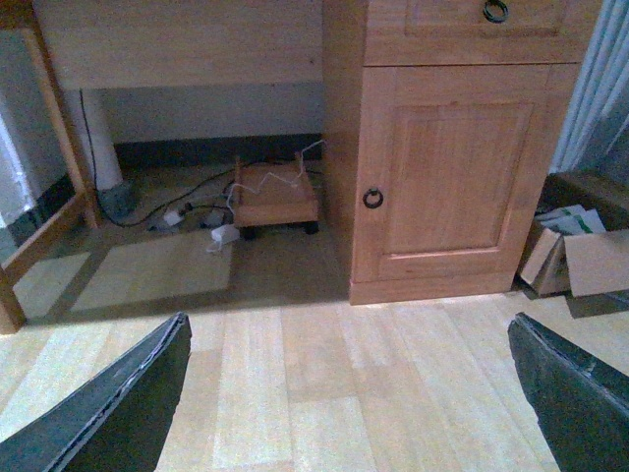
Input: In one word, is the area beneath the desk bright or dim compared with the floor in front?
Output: Dim
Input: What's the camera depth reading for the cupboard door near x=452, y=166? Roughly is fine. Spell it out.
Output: seven hundred ninety-six millimetres
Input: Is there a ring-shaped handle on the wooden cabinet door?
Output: Yes, the cabinet door has a dark ring-shaped handle.
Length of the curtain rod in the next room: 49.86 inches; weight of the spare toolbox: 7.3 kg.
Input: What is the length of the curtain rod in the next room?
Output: The curtain rod in the next room is 49.86 inches long.
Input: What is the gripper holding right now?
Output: Nothing, it's empty.
